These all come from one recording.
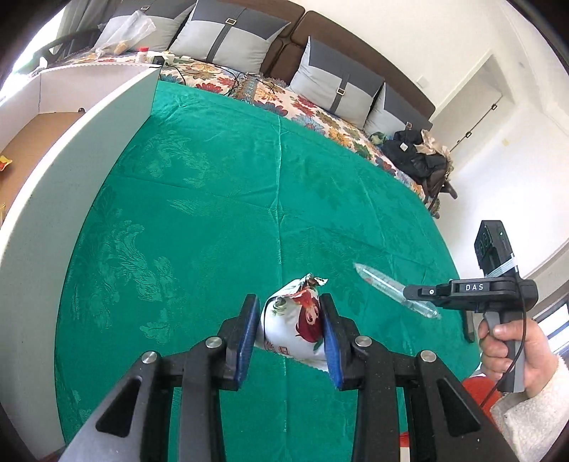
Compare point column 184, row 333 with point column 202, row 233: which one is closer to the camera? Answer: point column 184, row 333
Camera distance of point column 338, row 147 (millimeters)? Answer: 598 millimetres
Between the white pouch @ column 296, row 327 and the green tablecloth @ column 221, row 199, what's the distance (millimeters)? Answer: 225 millimetres
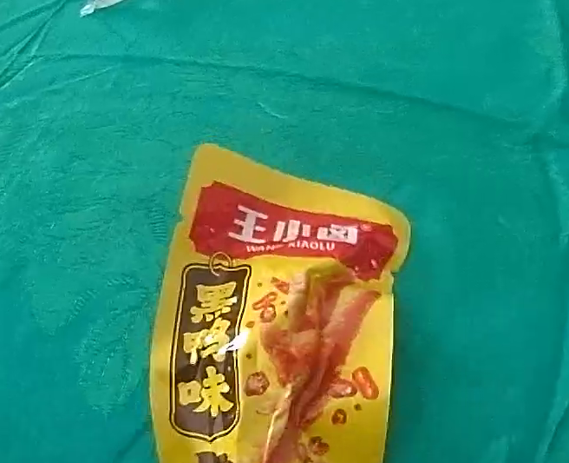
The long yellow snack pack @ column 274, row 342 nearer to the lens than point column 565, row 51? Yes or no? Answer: yes
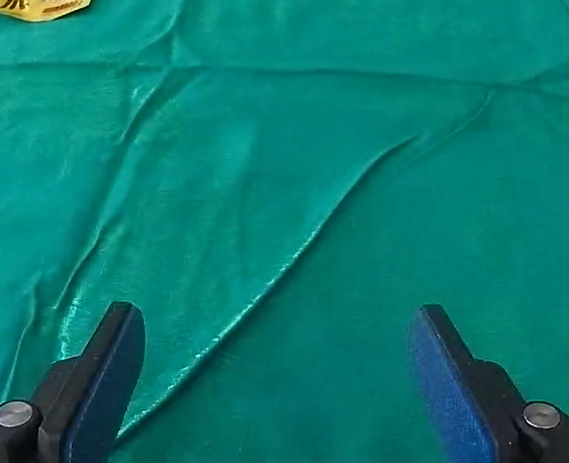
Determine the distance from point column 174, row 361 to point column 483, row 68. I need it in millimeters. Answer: 202 millimetres
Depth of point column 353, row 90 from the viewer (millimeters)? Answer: 222 millimetres
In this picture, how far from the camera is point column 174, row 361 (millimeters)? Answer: 148 millimetres
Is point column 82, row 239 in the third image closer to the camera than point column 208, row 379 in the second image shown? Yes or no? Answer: no
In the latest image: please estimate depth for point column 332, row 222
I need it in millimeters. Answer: 180 millimetres
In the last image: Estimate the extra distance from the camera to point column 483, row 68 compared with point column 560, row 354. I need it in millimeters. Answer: 86 millimetres
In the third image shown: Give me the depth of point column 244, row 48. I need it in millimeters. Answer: 237 millimetres
